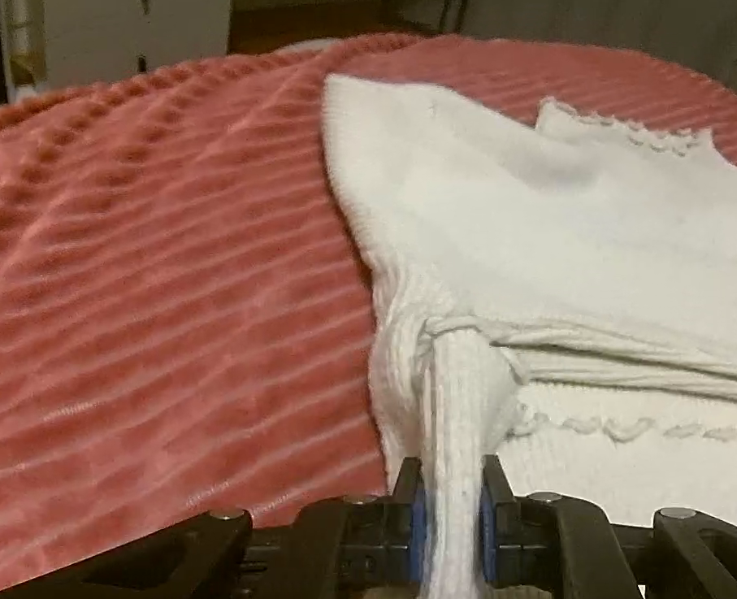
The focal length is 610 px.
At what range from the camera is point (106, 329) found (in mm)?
189

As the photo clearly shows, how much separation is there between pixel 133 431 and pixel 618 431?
15.0 centimetres

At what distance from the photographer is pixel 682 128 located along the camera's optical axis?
407 millimetres

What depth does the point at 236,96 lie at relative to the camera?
31.3cm

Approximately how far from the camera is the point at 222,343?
195mm

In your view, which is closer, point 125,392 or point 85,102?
point 125,392

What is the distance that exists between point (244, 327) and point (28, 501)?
3.61 inches

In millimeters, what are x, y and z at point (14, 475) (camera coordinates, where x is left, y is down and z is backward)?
(101, 48, -146)

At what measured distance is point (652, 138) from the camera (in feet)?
1.191

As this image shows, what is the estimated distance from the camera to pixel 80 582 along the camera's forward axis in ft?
0.226

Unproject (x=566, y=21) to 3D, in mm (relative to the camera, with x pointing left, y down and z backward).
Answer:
(-445, -653, -1257)

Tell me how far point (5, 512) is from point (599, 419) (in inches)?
7.25

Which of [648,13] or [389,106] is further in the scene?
[648,13]

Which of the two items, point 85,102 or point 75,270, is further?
point 85,102

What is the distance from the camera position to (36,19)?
0.936 metres

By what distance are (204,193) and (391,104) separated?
98 mm

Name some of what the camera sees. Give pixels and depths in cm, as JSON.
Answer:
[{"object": "pink ribbed bedspread", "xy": [78, 316], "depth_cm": 19.2}]

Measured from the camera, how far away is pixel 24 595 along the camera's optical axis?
63 mm
